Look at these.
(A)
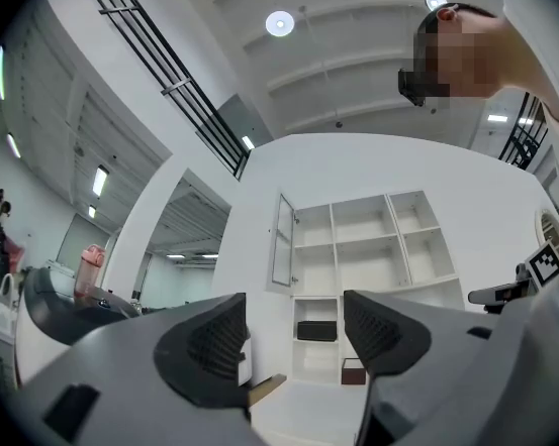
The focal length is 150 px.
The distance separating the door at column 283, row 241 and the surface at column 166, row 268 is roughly 6.5 m.
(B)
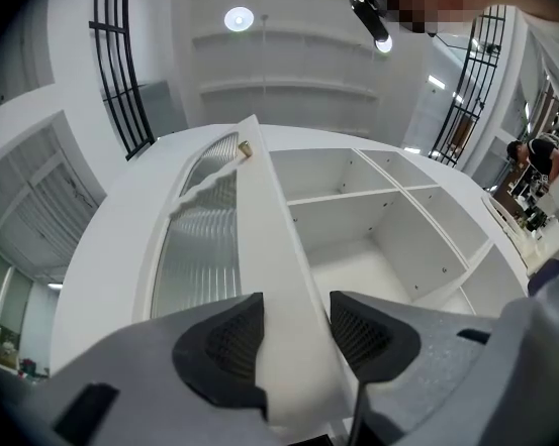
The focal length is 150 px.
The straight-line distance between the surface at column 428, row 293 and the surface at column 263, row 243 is 0.5 m.
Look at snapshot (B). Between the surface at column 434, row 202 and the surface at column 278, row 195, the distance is 0.8 m.
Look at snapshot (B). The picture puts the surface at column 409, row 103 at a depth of 2.7 m.
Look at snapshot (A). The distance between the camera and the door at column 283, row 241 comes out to 0.9 m.
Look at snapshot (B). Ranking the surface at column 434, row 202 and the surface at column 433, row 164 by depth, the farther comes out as the surface at column 433, row 164.
